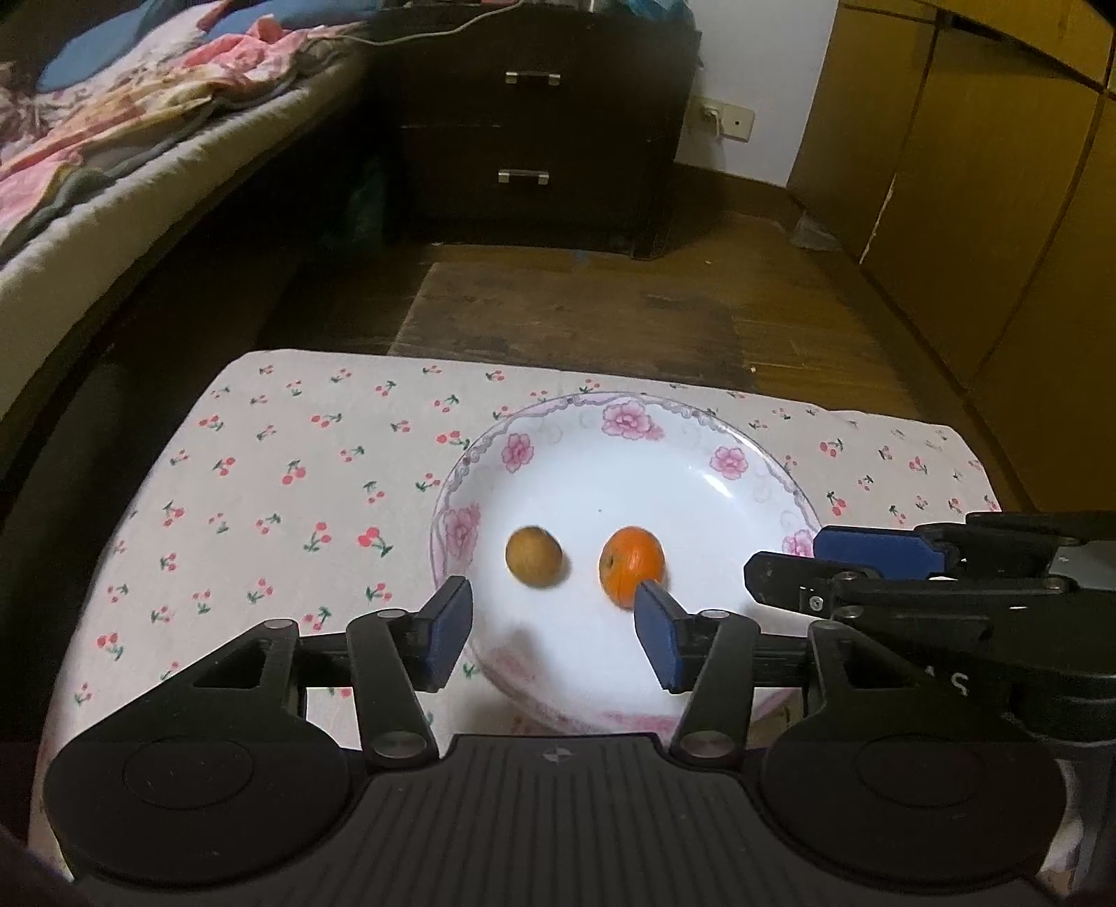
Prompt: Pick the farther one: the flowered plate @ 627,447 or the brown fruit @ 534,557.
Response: flowered plate

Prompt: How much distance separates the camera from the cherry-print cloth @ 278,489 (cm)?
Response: 26.0

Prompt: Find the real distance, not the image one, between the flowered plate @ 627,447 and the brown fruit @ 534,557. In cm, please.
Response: 9.3

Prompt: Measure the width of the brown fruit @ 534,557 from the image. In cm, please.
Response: 2.6

